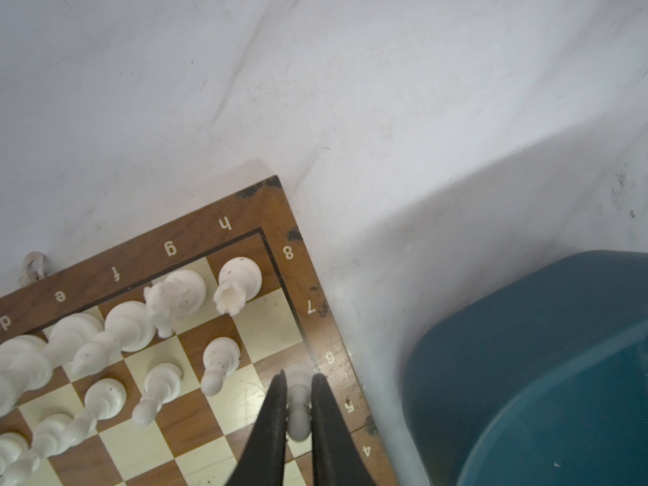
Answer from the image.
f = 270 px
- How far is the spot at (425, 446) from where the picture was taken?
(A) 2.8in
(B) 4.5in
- B
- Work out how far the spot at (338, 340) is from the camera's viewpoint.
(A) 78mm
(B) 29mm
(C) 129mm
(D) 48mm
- C
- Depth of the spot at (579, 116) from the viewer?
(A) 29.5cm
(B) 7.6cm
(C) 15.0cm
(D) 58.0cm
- C
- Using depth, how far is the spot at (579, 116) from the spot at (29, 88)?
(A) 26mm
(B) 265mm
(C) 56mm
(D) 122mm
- B
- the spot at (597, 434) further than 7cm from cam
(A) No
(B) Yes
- B
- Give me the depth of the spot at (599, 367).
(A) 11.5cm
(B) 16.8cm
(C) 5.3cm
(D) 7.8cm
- B
